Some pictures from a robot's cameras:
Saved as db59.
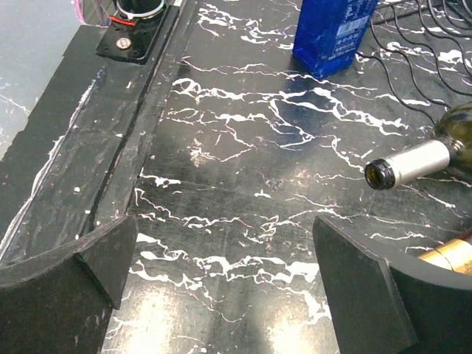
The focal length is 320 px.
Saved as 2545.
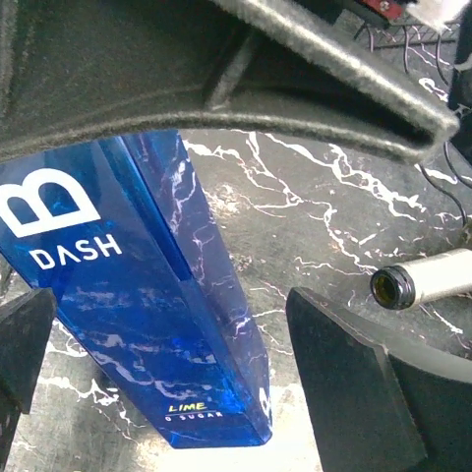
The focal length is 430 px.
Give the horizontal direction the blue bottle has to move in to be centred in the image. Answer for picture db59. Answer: Left.
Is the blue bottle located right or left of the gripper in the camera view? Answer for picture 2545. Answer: Left.
